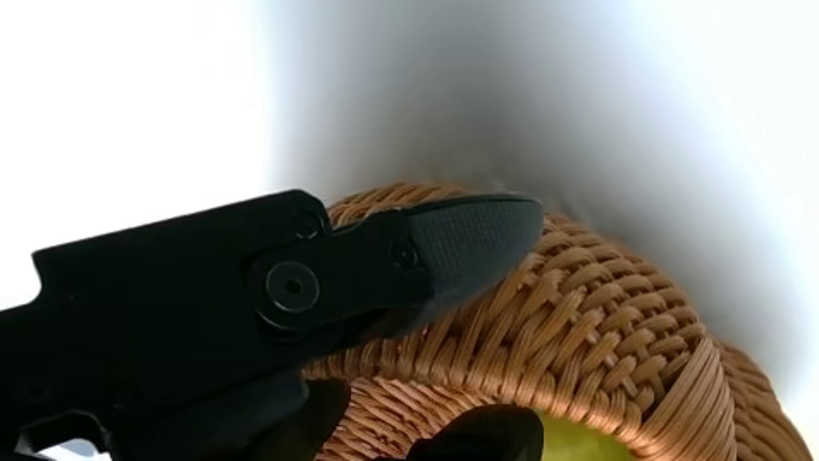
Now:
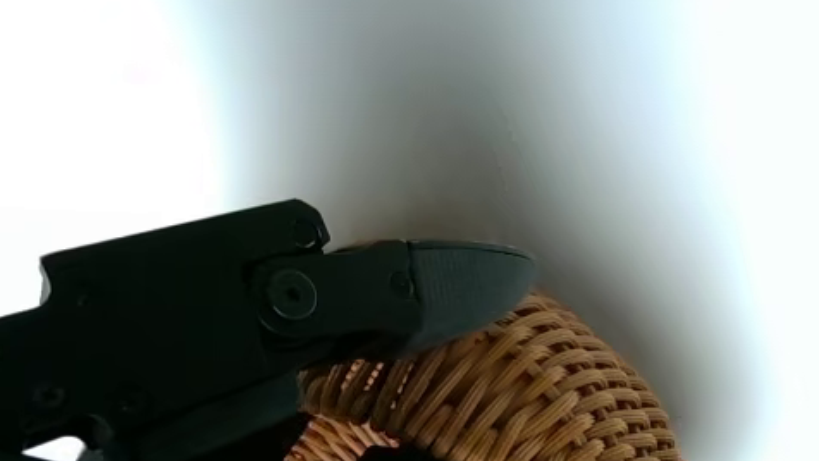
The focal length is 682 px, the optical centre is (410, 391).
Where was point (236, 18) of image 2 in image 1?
out of view
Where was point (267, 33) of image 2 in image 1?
out of view
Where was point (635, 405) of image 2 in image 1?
moved
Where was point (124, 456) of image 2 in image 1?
on the gripper
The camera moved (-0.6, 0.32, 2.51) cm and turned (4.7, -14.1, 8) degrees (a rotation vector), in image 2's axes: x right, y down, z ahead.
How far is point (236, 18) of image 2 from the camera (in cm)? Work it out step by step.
In image 1: out of view, so can't triangulate
Estimated depth ≈ 16.5 cm
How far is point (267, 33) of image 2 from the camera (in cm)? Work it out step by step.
In image 1: out of view, so can't triangulate
Estimated depth ≈ 16.6 cm
